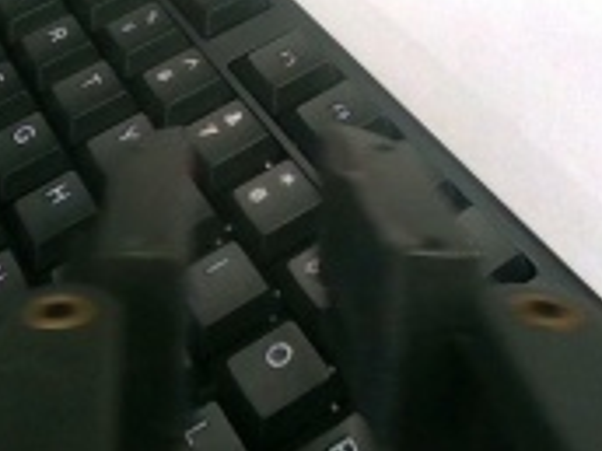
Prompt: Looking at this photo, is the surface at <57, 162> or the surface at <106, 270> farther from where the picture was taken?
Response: the surface at <57, 162>

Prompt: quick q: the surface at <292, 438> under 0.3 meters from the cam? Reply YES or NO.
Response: YES

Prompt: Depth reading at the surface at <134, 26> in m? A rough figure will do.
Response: 0.17 meters

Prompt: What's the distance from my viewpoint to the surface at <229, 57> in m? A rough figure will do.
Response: 0.17 meters

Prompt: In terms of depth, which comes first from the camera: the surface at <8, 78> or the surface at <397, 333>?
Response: the surface at <397, 333>

